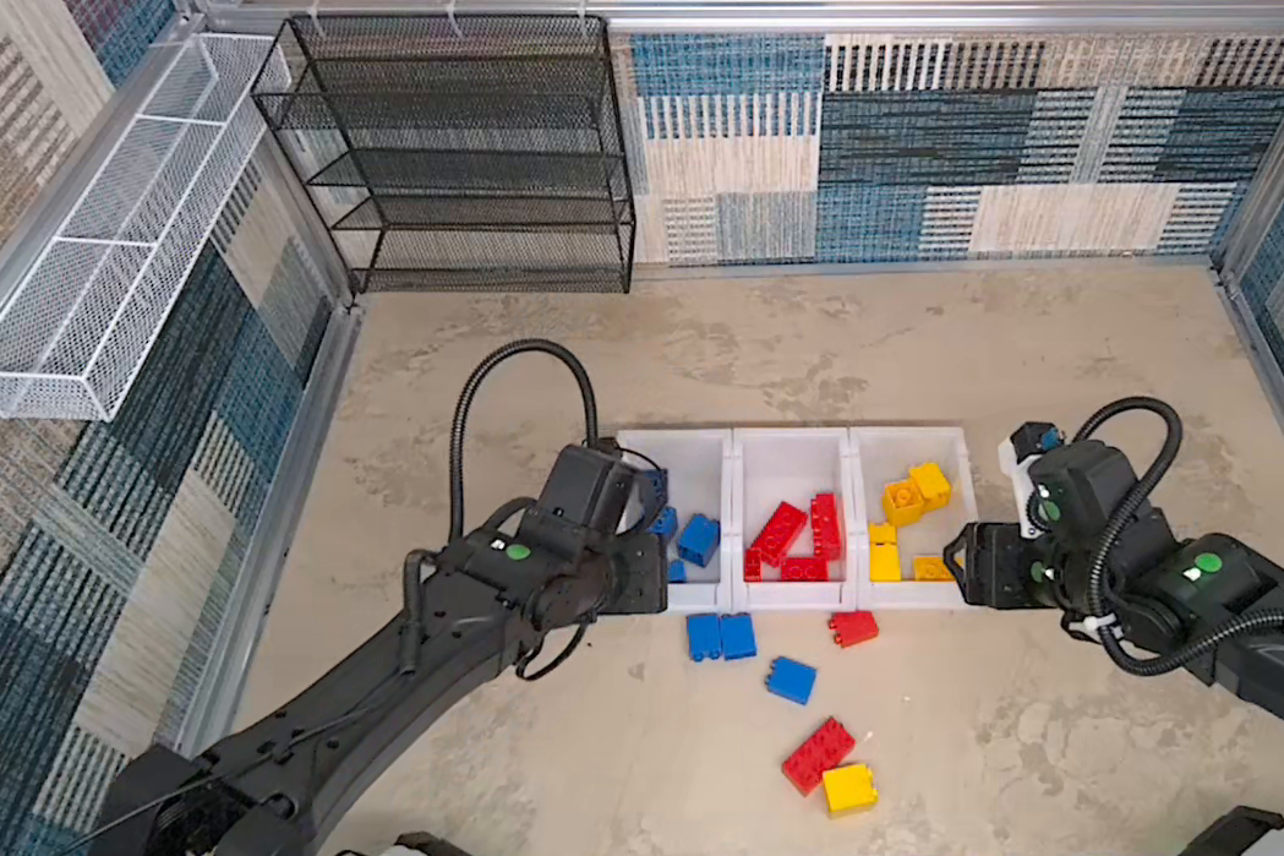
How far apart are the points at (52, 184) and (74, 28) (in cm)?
14.0
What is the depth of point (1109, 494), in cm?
61.7
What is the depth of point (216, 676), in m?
0.95
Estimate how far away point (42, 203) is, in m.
0.74
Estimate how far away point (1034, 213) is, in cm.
121.5
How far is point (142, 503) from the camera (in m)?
0.86
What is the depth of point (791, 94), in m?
1.07
